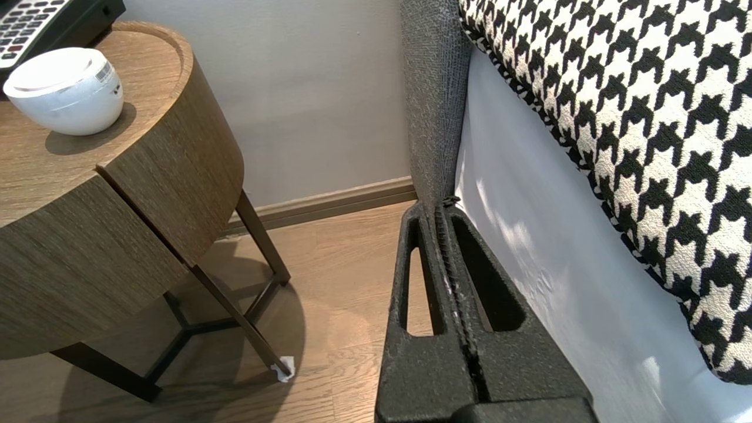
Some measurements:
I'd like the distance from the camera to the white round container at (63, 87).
It's about 30.1 cm away.

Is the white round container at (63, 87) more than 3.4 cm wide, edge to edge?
Yep

